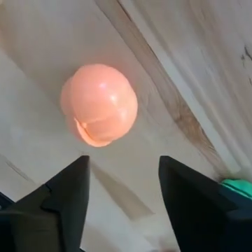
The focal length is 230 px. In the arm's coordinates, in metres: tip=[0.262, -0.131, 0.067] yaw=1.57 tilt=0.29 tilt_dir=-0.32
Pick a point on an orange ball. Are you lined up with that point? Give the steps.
Orange ball: at (98, 105)
Spot straight below the gripper: (131, 114)
Offset right in the picture ≈ -0.020 m
Offset up in the picture ≈ 0.009 m
Picture right, in the arm's axes = (cos(yaw), sin(yaw)) = (cos(1.57), sin(1.57)) = (0.001, 1.000)
Picture up, in the arm's axes = (-sin(yaw), cos(yaw)) = (-1.000, 0.001)
Move = offset right × picture right + offset up × picture up = -0.020 × (0.001, 1.000) + 0.009 × (-1.000, 0.001) = (-0.009, -0.020) m
Target = tip + move = (0.262, -0.131) + (-0.009, -0.020) = (0.253, -0.151) m
Distance to move = √((-0.009)² + (-0.020)²) = 0.022 m
Lined up (within 0.02 m)? 0.022 ≥ 0.02, so no
